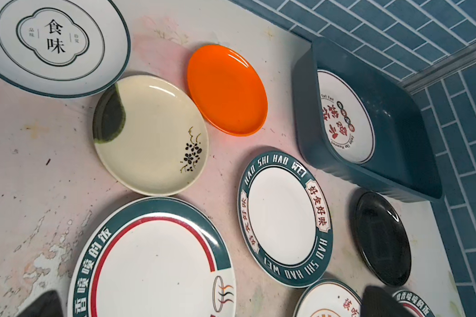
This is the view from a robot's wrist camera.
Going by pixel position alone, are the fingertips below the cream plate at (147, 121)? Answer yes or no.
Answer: yes
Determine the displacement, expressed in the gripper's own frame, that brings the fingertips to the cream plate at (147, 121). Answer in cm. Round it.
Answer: 8 centimetres left, 9 centimetres down, 30 centimetres forward
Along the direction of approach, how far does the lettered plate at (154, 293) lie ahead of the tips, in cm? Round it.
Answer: around 16 centimetres
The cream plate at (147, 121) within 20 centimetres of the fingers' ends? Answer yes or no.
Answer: no
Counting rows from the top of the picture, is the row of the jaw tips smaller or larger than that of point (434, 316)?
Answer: smaller
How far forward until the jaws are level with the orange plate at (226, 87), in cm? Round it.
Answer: around 41 centimetres
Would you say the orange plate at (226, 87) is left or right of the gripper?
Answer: right
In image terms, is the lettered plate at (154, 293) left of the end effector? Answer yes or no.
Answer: yes
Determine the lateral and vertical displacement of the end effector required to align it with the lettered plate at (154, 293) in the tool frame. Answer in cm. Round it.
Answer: 6 centimetres left, 21 centimetres down
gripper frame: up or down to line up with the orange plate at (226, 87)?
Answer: down
